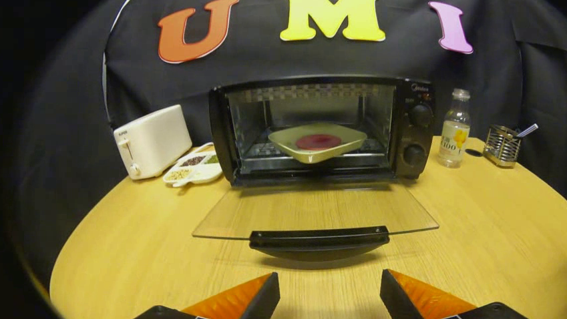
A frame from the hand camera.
> So how far is point x=291, y=84 from the plate located at x=317, y=142, in cm?
approx. 11.8 centimeters
> Estimate depth: the plate located at x=317, y=142. (Unit: cm)
approx. 33.6 centimeters
> Who is nearer to the camera, point x=300, y=249 or point x=446, y=168?
point x=300, y=249
> How far does point x=298, y=199 lie from the point of view of this shot, in cm?
approx. 30.5 centimeters
> camera to point x=298, y=48 distance pls
(Unit: cm)
approx. 55.3 centimeters
> Does point x=493, y=245 fall at a range of less than 6 centimeters from the camera?
no
> i need the depth for point x=291, y=84
(Unit: cm)
approx. 26.3 centimeters
